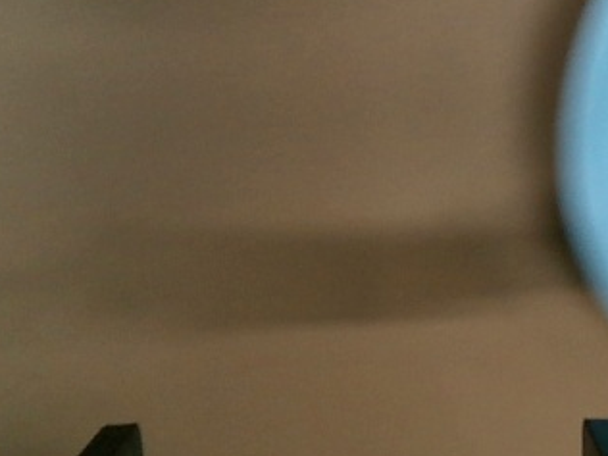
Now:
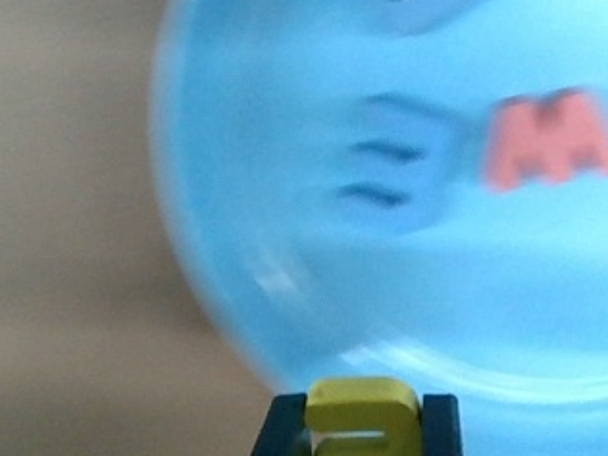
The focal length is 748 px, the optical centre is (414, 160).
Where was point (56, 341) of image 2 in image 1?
[399, 347]
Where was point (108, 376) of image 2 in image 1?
[450, 375]
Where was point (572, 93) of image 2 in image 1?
out of view
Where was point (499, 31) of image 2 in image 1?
out of view
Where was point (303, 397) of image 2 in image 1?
on the gripper
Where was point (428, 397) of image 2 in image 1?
on the gripper
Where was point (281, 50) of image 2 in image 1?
out of view
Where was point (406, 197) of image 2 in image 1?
out of view
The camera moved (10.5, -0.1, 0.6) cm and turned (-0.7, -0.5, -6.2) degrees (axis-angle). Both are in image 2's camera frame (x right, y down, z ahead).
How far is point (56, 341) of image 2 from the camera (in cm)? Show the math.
In image 1: (399, 347)
Lens distortion: small
Corrected for the turn = (399, 347) rotated by (0.7, 0.5, 6.2) degrees = (386, 335)
Shift in x = 386 - 56 = 330 px
Pixels from centre = 386 - 414 = -28 px
Depth = (focal length * move right - pixels from centre * move ahead) / shift = (748 * 10.5 - (-28) * 0.6) / 330 = (7854 - (-16.8)) / 330 = 7870.8 / 330 = 23.9 cm
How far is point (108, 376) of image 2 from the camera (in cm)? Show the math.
In image 1: (450, 375)
Lens distortion: small
Corrected for the turn = (450, 375) rotated by (0.7, 0.5, 6.2) degrees = (434, 368)
Shift in x = 434 - 108 = 326 px
Pixels from centre = 434 - 414 = 20 px
Depth = (focal length * move right - pixels from centre * move ahead) / shift = (748 * 10.5 - 20 * 0.6) / 326 = (7854 - 12) / 326 = 7842 / 326 = 24.1 cm
